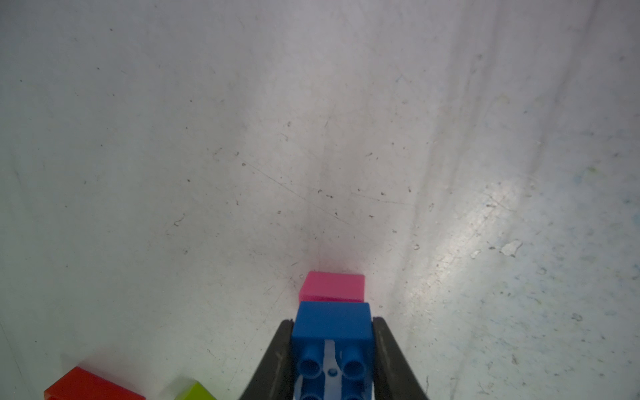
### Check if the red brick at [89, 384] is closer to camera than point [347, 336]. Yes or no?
No

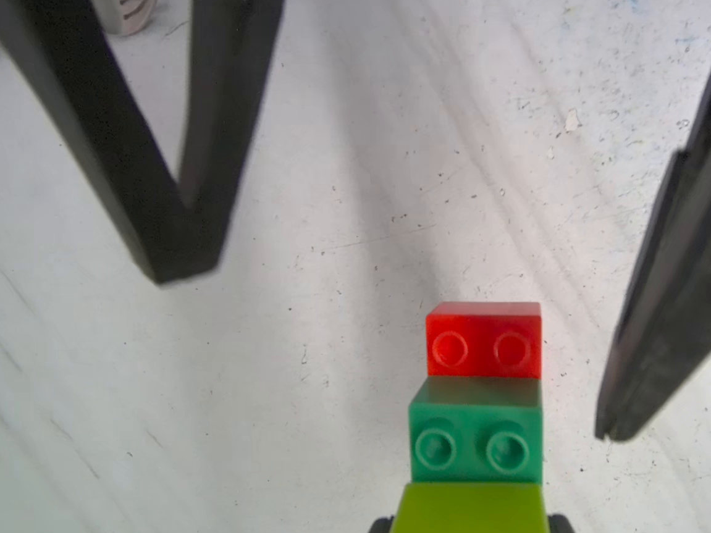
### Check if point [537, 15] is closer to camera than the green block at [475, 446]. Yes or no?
No

